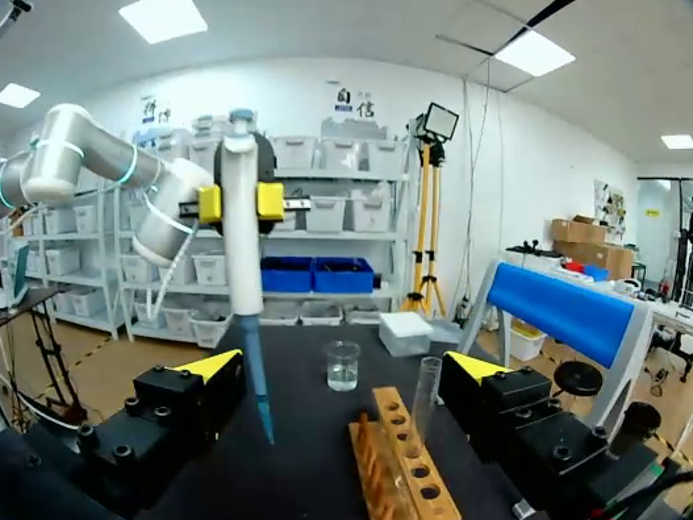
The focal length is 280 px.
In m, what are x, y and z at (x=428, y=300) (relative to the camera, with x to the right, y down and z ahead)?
(0.655, 0.327, 2.150)

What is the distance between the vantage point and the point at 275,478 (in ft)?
0.904

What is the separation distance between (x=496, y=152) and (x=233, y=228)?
3.095m

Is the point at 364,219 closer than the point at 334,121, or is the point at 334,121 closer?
the point at 364,219

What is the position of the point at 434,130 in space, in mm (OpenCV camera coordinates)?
(581, -847, 1624)

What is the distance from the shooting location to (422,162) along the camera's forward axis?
71.69 inches

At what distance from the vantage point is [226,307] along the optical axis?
6.835 feet

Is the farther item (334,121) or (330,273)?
(334,121)

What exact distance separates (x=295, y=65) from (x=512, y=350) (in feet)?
10.557

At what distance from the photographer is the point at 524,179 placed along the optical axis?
2.596 metres

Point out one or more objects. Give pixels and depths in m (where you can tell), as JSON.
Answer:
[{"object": "glass test tube", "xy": [425, 399]}, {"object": "rack", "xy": [404, 470], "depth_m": 0.222}, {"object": "beaker", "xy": [342, 365]}, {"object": "pipette", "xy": [241, 241], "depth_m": 0.177}]

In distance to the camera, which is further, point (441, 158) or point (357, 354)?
point (441, 158)

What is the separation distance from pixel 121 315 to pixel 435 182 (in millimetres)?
3064

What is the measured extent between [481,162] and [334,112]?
156.3 centimetres

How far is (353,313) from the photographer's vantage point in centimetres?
225.5

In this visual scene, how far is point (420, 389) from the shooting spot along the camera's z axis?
230 mm

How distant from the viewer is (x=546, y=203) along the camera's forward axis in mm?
2679

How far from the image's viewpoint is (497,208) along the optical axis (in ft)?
8.543
